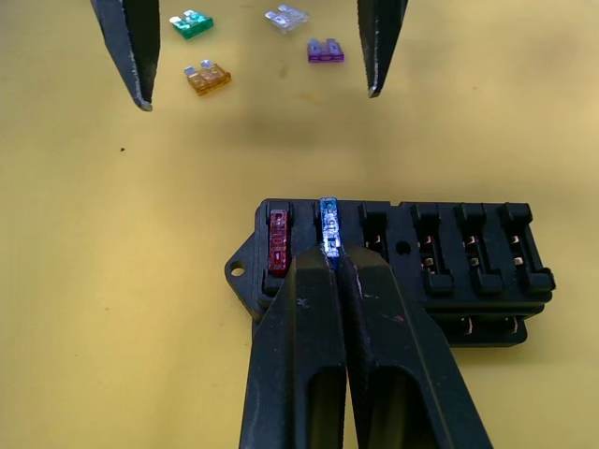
Question: What's the length of the vector from the seated red fuse at (278, 246) to the blue fuse at (328, 228)?
Answer: 1.6 cm.

Question: How far would I have to move to get from the fuse box at (401, 266) to the spot at (264, 295) in a straight line?
Answer: 4.3 cm.

Question: Quick one: depth of the blue fuse at (328, 228)?
Answer: 11.0 cm.

